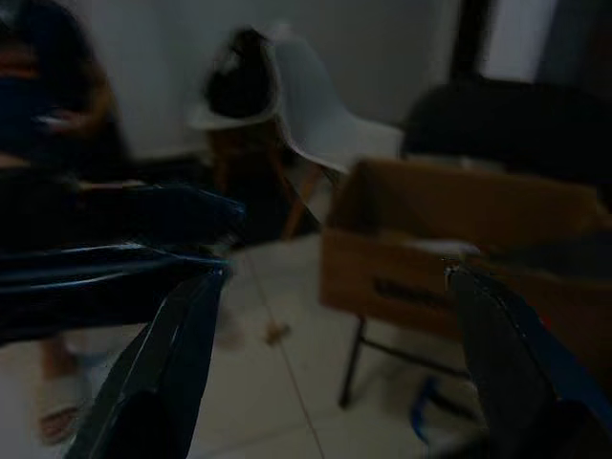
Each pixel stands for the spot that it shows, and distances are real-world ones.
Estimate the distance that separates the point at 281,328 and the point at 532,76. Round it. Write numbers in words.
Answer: eighty-six centimetres
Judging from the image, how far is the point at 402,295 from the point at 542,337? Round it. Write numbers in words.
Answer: fifty-one centimetres
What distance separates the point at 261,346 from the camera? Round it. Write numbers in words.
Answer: one hundred six centimetres
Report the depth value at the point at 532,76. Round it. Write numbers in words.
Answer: eighty centimetres
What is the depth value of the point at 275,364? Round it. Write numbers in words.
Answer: one hundred one centimetres
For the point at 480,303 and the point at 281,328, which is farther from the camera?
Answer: the point at 281,328
